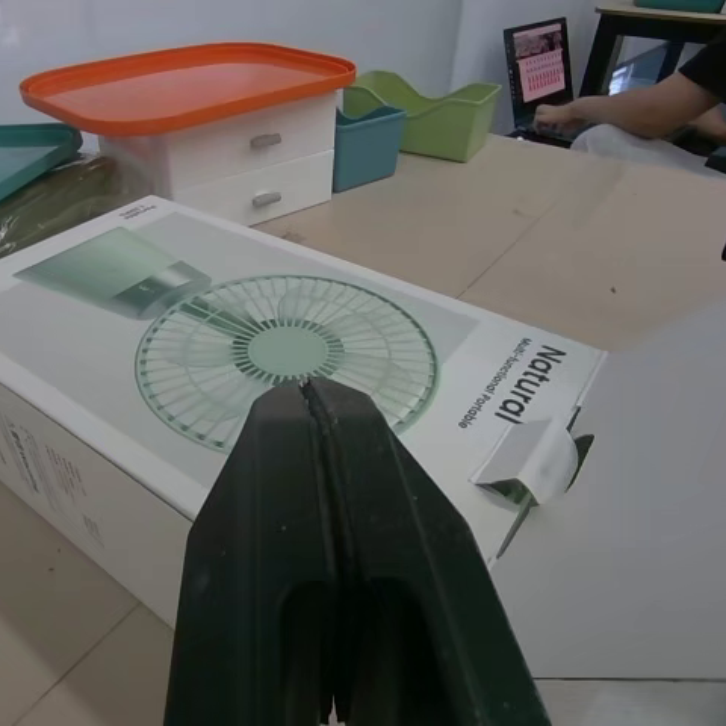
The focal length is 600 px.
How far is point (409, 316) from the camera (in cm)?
23.8
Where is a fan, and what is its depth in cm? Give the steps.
Location: (248, 336)
Opposite edges: (136, 374), (430, 343)
Apparent span = √((430 − 136)² + (374 − 343)²) = 296 px
Real span ≈ 10.7 cm
Distance from the camera = focal length × real span ÷ apparent span = 600 × 10.7 ÷ 296 = 21.7 cm
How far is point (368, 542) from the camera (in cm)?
6.0
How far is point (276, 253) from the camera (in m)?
0.278
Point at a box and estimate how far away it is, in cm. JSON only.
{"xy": [97, 363], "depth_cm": 21.0}
